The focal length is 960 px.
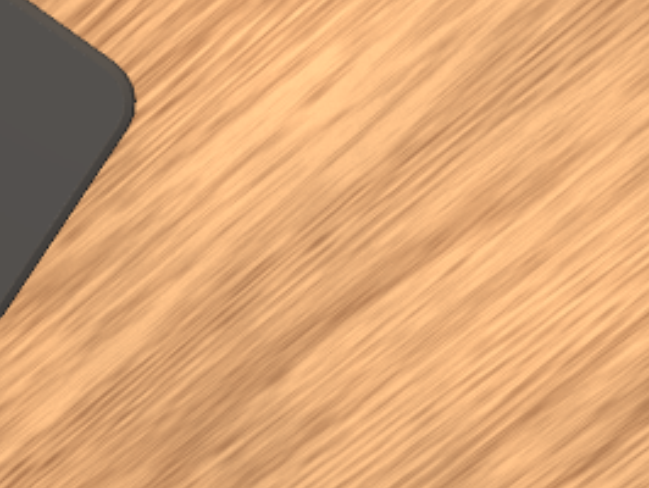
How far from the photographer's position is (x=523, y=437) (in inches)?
9.86

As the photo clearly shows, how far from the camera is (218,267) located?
9.42 inches

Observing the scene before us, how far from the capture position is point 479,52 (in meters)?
0.231

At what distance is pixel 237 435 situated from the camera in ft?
0.813

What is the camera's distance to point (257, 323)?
0.795 ft
